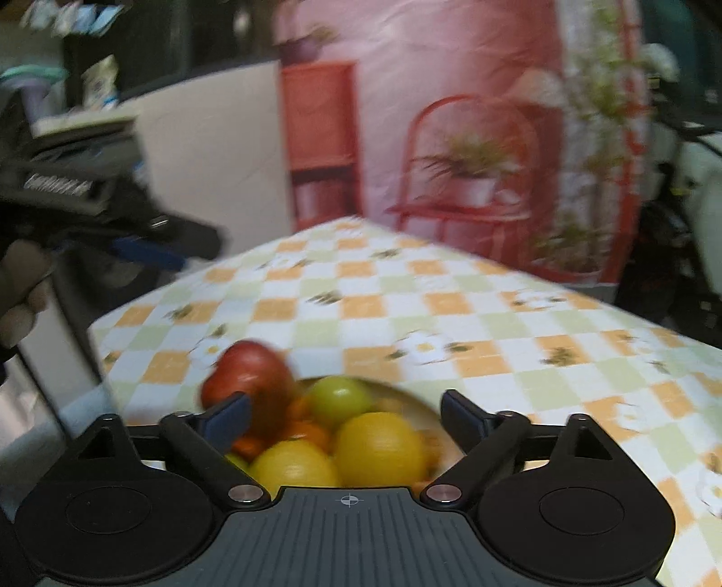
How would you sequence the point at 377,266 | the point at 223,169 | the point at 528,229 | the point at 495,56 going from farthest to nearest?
1. the point at 223,169
2. the point at 528,229
3. the point at 495,56
4. the point at 377,266

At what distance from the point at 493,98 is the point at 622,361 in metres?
0.812

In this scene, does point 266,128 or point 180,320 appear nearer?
point 180,320

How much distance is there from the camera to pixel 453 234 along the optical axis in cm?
98.2

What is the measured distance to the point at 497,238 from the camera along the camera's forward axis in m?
0.978

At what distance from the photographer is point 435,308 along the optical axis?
16.35 inches

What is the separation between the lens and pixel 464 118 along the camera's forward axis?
2.578 feet

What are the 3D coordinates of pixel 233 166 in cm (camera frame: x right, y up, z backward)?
(-42.7, 56.6, -114.4)

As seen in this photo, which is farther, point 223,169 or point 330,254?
point 223,169

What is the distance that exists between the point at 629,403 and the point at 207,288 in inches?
22.63

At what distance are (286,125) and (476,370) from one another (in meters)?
0.811

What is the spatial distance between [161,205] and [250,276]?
1.011 meters

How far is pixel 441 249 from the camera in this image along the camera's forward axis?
22.74 inches

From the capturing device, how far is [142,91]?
3.262 feet

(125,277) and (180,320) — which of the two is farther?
(125,277)

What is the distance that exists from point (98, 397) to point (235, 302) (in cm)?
22.6

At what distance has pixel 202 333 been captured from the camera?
0.391 m

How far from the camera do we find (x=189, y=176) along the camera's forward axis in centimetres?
115.6

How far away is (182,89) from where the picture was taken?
38.10 inches

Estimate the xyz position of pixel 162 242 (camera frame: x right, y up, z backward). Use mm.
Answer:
(-92, 37, -149)

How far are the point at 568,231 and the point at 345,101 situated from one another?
0.835 meters

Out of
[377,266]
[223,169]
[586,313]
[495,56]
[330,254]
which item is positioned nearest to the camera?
[586,313]

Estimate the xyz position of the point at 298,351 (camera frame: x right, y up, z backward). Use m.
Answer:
(-0.050, -0.038, -0.354)
